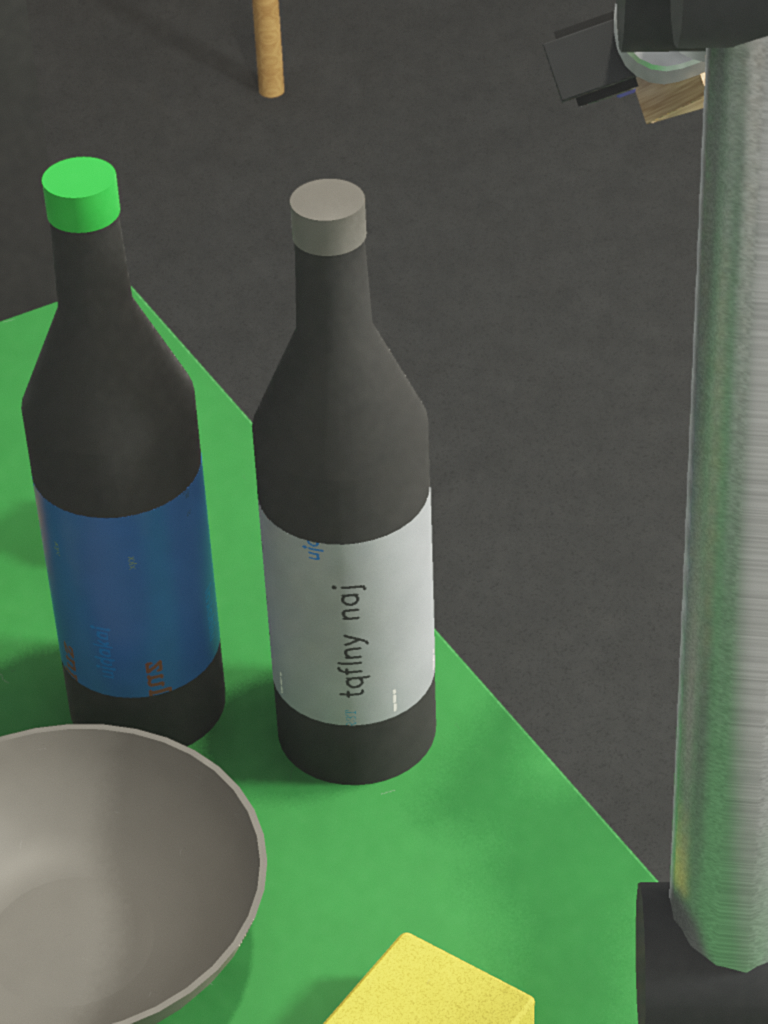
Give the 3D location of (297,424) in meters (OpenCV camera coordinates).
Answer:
(-0.036, -0.037, 1.058)

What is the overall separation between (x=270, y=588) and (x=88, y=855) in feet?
0.486

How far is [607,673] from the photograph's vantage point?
2097 mm

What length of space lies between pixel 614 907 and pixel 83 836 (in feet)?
0.793

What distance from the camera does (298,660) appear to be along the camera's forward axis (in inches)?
44.86

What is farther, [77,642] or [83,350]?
[77,642]

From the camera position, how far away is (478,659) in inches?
83.25

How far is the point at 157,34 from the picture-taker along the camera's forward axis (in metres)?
2.913

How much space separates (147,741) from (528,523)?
3.707 ft

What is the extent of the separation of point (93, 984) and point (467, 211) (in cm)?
162.5

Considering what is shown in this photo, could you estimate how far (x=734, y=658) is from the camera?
81.4 cm

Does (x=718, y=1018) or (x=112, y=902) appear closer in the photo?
(x=718, y=1018)

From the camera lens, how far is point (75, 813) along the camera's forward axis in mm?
1152

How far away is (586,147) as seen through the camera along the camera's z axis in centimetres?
270.3

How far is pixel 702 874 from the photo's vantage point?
869 mm

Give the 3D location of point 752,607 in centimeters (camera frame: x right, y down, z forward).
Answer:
(11.7, 3.0, 80.2)

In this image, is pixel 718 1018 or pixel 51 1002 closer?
pixel 718 1018

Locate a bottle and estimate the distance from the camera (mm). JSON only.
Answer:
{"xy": [119, 485], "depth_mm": 1090}
